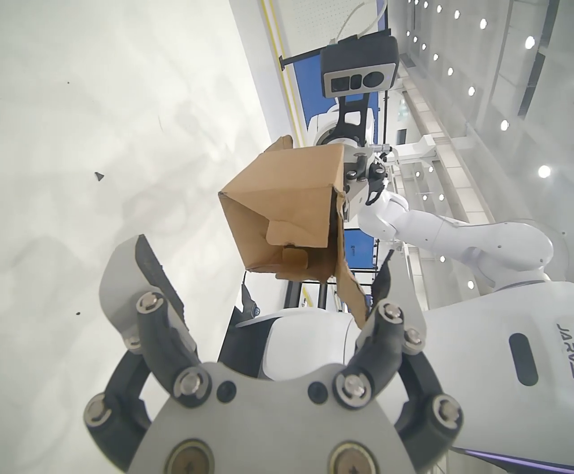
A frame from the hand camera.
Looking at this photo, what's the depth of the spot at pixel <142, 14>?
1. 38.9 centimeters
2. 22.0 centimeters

2

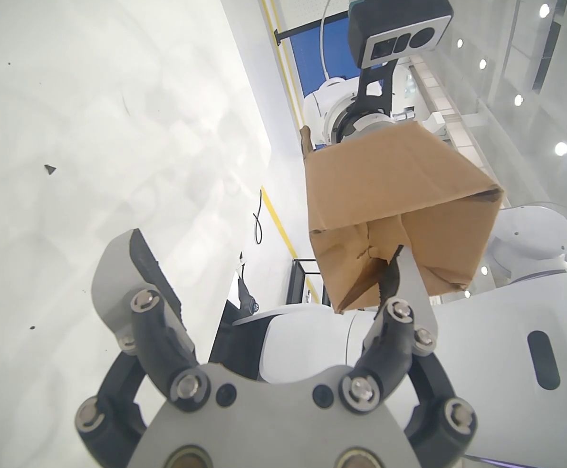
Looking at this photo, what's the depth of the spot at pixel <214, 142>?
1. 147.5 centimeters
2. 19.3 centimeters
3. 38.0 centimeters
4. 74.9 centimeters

3

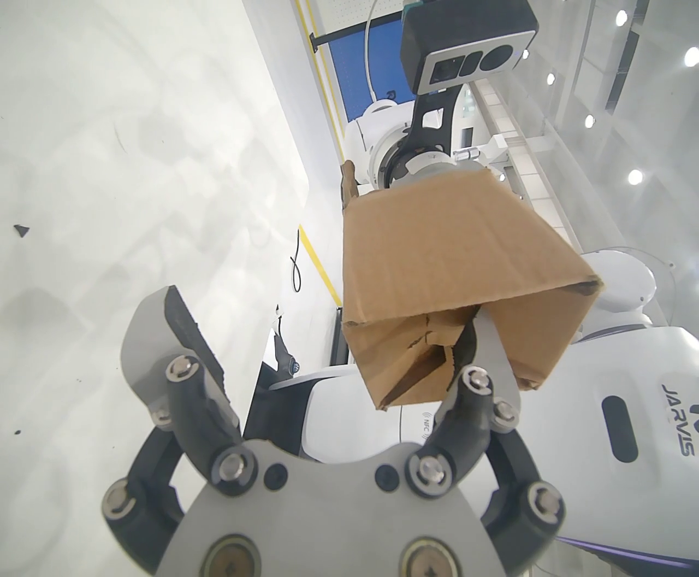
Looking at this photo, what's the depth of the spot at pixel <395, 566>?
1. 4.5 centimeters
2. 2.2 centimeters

1

